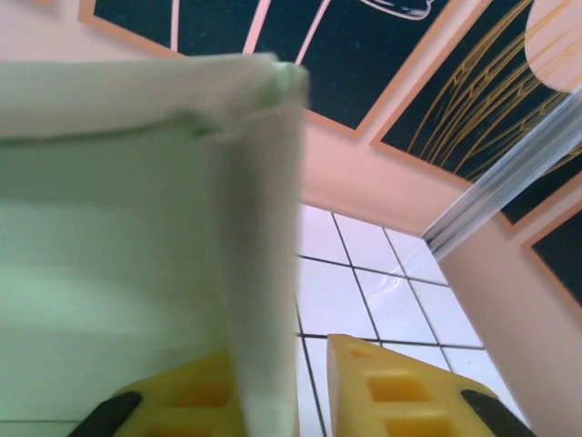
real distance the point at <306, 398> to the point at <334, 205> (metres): 0.307
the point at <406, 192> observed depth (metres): 0.567
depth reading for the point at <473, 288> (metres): 0.583
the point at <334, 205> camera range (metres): 0.546
